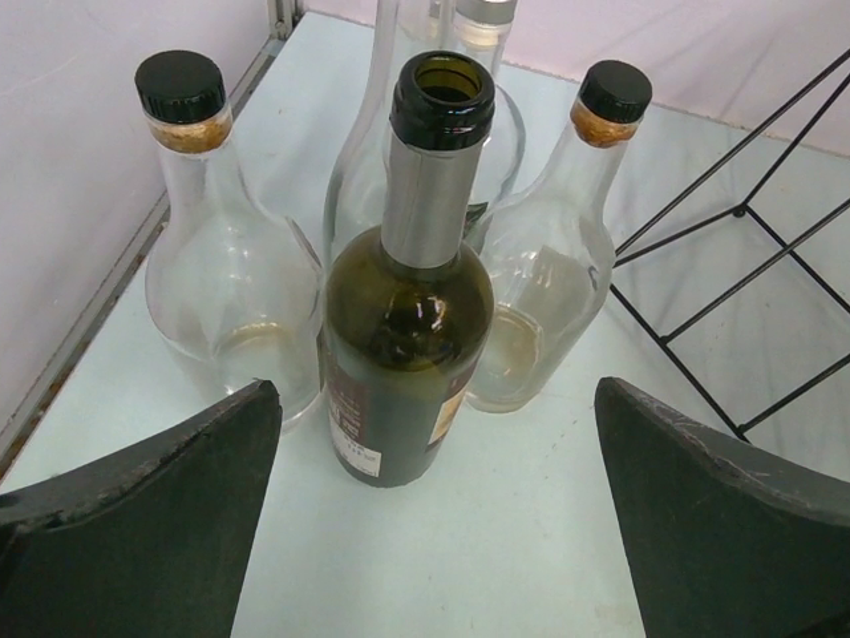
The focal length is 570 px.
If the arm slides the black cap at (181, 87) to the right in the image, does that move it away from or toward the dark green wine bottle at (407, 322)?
Toward
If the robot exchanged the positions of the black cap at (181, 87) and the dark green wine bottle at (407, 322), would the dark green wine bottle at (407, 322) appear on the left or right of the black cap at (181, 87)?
Left
